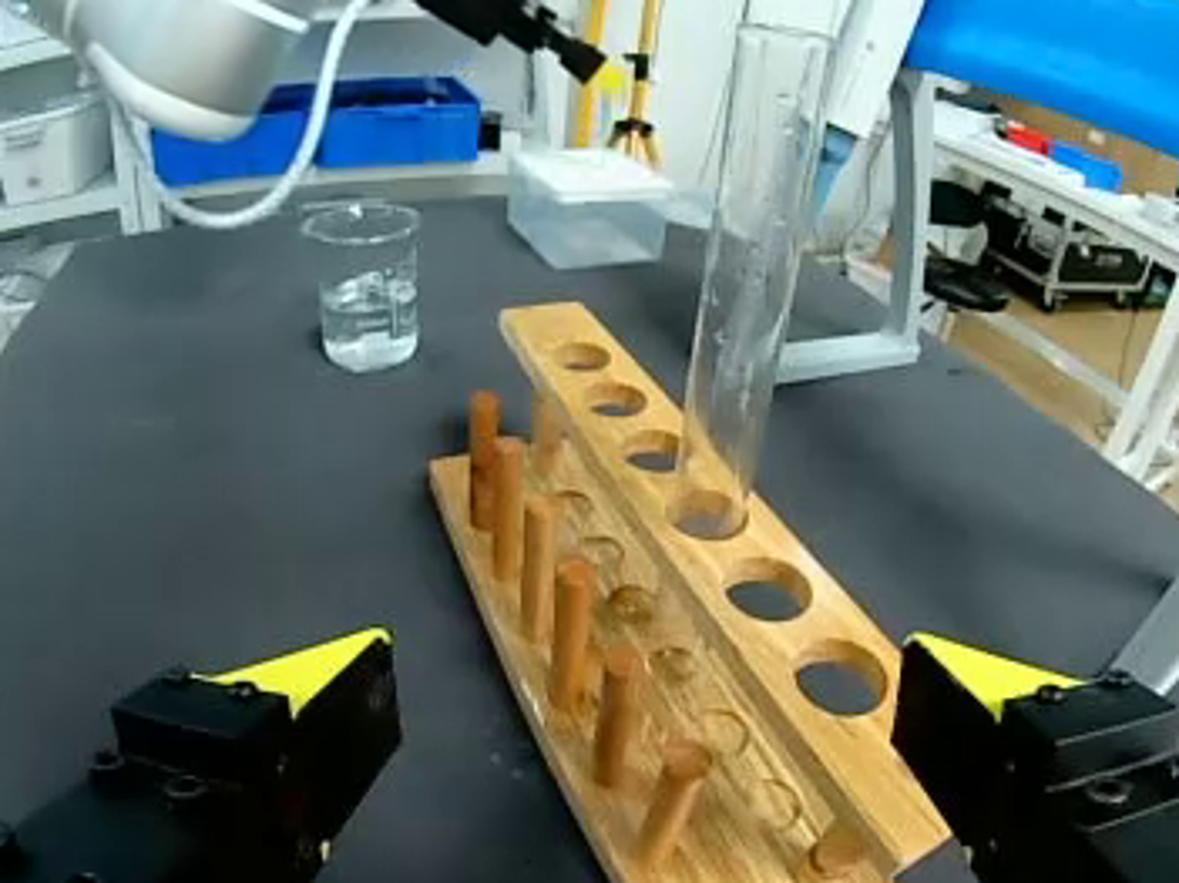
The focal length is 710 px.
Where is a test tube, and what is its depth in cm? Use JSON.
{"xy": [777, 82], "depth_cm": 13.2}
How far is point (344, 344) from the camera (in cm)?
37.9
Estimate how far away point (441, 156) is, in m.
1.646
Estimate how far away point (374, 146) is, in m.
1.557
